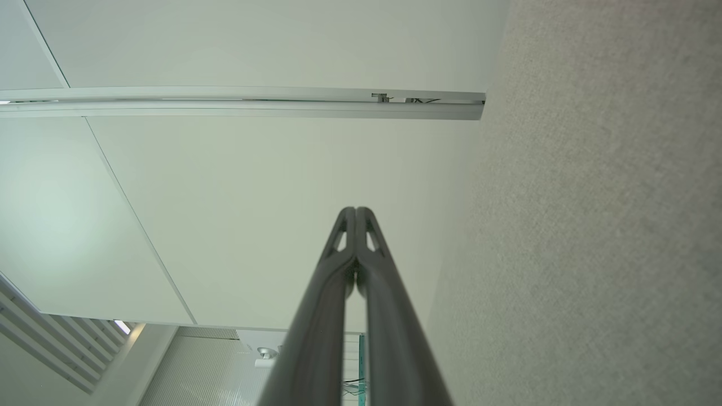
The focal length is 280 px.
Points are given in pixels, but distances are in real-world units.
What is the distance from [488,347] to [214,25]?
75.8 cm

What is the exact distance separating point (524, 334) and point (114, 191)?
1.101 m

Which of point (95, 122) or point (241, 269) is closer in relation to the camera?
point (95, 122)

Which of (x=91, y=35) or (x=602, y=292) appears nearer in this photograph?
(x=602, y=292)

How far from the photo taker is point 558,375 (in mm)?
192

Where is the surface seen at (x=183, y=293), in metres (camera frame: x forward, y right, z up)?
(1.123, -0.723, -0.390)

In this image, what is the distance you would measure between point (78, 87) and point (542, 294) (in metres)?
1.038

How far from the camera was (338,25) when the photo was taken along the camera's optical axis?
1.877ft

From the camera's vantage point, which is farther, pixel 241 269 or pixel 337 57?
pixel 241 269

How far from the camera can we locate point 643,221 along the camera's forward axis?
13.6cm

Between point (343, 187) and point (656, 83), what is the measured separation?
69.4cm

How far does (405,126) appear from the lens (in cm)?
68.5

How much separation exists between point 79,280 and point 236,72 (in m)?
1.097

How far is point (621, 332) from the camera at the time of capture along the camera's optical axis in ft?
0.477

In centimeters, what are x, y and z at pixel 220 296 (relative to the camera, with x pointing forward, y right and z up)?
(112.4, -56.7, -40.2)

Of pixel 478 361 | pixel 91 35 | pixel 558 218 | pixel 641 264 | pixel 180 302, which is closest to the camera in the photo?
pixel 641 264

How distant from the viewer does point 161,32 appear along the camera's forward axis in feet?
1.945

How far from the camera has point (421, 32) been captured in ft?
1.865

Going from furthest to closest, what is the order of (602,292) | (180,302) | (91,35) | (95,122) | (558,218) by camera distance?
1. (180,302)
2. (95,122)
3. (91,35)
4. (558,218)
5. (602,292)

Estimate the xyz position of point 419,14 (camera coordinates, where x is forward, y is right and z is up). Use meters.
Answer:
(0.548, 0.121, 0.369)

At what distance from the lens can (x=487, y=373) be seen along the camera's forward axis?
303 millimetres

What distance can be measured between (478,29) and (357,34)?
0.246 m

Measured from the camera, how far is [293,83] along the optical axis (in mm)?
648
